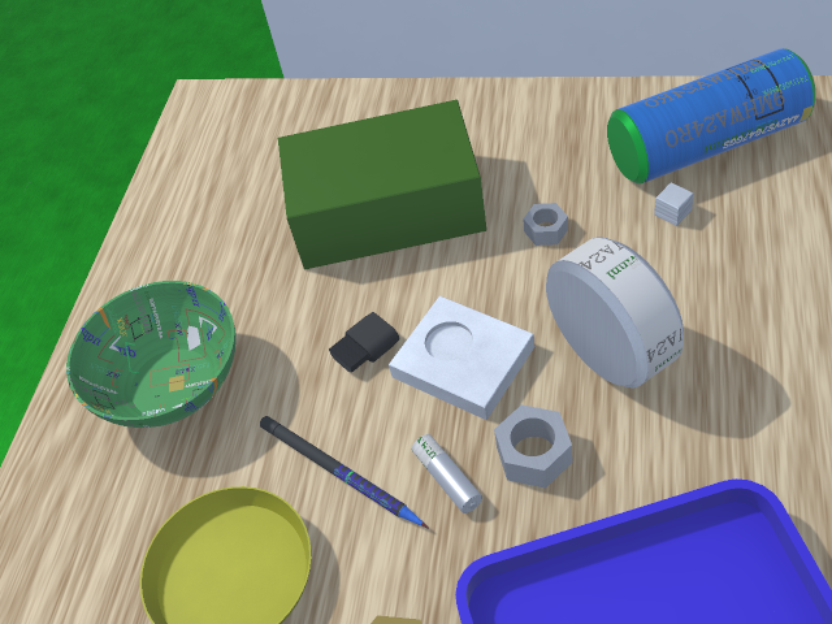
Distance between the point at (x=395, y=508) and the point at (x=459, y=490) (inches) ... 1.5 in
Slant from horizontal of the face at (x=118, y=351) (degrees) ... 50 deg
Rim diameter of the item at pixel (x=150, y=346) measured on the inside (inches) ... 4.0 in
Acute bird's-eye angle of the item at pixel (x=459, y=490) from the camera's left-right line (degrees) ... 56 deg
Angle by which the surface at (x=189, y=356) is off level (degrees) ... 2 deg
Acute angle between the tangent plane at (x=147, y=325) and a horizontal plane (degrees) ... 53 deg
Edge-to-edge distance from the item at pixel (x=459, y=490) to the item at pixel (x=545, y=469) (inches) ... 0.7 in
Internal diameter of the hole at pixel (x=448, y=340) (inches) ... 1.2 in
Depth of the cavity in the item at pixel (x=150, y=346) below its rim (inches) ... 1.5 in
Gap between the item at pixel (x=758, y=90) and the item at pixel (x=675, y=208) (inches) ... 0.4 in
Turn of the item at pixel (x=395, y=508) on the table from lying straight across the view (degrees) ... 38 deg
